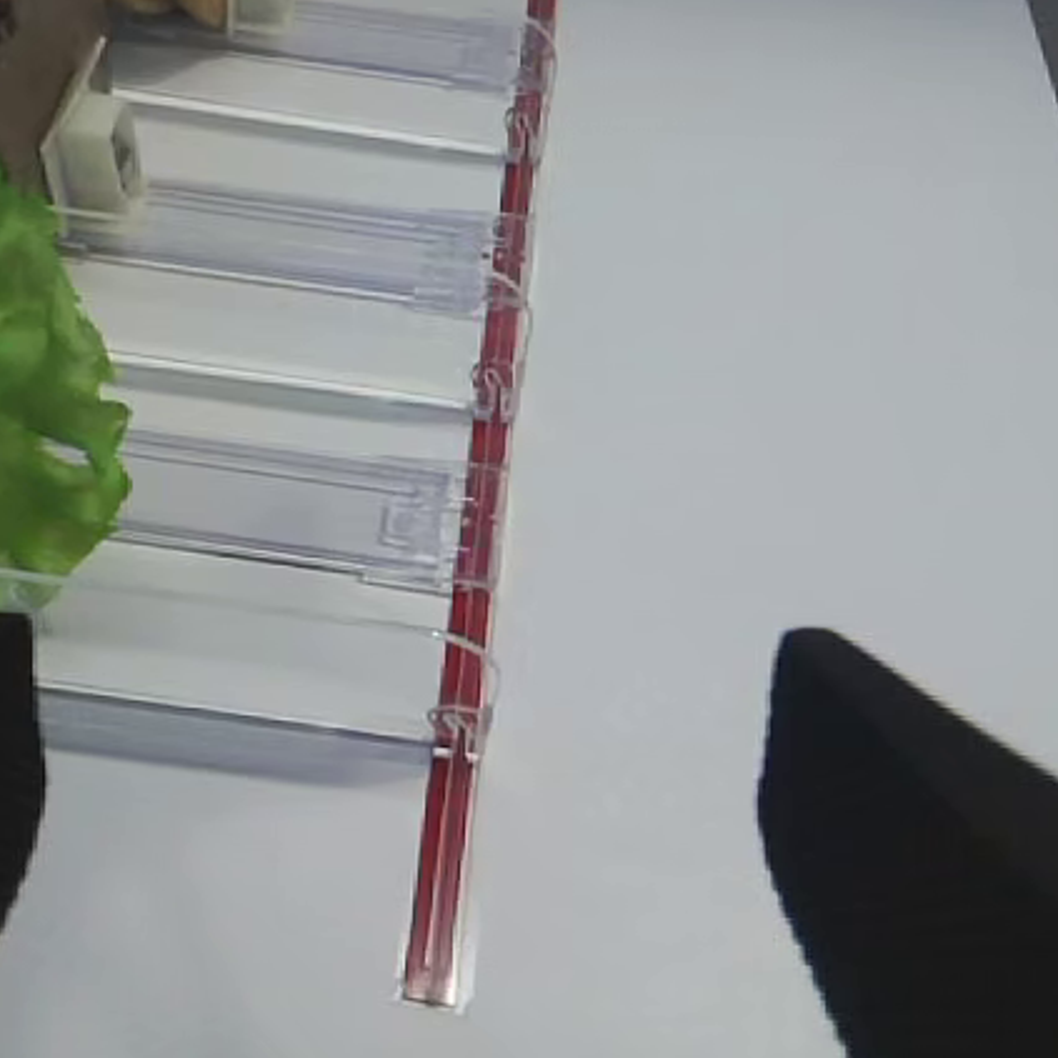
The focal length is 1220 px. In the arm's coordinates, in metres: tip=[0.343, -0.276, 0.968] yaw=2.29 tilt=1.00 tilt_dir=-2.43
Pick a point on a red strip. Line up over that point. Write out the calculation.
Red strip: pixel (431, 966)
Where the gripper would land: (402, 1018)
Offset right in the picture ≈ 0.006 m
Offset up in the picture ≈ 0.010 m
Picture right, in the arm's axes = (cos(yaw), sin(yaw)) = (cos(2.29), sin(2.29)) = (-0.659, 0.752)
Picture up, in the arm's axes = (-sin(yaw), cos(yaw)) = (-0.752, -0.659)
Move = offset right × picture right + offset up × picture up = 0.006 × (-0.659, 0.752) + 0.010 × (-0.752, -0.659) = (-0.011, -0.002) m
New position = tip + move = (0.343, -0.276) + (-0.011, -0.002) = (0.332, -0.278) m
Length of the move = √((-0.011)² + (-0.002)²) = 0.011 m
Already lined up (within 0.02 m)? 0.011 < 0.02, so yes
